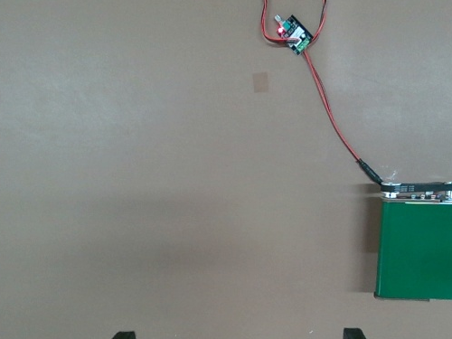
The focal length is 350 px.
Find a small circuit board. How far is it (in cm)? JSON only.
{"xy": [290, 27], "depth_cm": 52.8}
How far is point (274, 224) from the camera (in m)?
0.596
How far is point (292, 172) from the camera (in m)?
0.578
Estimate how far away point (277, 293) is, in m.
0.619
